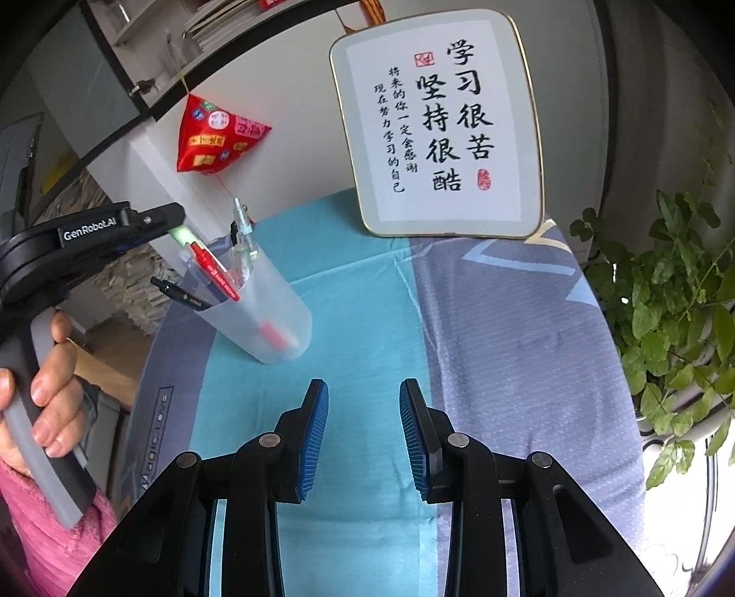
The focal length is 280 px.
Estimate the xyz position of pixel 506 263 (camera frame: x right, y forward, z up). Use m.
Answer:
(0.129, 0.233, 0.046)

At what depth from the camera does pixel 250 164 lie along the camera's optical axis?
22.11 inches

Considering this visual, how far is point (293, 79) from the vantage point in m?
0.401

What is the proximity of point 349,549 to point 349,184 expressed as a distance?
66.0 centimetres

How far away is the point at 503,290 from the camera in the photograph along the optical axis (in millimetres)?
219

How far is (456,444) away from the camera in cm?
7.4

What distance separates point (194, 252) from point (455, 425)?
0.205m

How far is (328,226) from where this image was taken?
36.5 cm

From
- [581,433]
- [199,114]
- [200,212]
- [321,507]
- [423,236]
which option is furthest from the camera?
[200,212]

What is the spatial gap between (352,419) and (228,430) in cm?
13.2

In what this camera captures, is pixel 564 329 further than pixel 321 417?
Yes

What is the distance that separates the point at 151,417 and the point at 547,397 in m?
0.442

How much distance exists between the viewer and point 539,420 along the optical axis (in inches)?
6.03

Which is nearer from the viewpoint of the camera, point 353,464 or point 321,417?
point 321,417

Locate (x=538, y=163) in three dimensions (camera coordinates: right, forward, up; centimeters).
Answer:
(15.5, 19.2, 13.5)

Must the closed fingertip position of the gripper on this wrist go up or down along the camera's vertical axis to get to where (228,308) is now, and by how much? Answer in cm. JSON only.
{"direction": "up", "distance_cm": 4.0}

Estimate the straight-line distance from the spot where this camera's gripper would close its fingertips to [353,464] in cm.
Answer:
9.0

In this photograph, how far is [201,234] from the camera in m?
0.670

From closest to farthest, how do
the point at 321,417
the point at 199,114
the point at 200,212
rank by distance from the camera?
the point at 321,417 → the point at 199,114 → the point at 200,212

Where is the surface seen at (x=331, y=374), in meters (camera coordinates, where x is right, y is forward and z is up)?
(-0.028, 0.235, -0.051)

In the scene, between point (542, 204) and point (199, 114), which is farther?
point (199, 114)

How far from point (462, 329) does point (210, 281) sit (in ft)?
0.624

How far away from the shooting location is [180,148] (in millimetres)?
388

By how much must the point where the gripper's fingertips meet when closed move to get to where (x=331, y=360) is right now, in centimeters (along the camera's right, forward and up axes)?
(-3.0, 11.4, -0.4)

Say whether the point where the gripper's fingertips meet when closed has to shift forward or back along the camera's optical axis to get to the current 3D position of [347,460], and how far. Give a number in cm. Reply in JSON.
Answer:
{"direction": "forward", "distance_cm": 5.7}

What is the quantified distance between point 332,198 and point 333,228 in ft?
0.295

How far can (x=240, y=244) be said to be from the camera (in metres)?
0.198
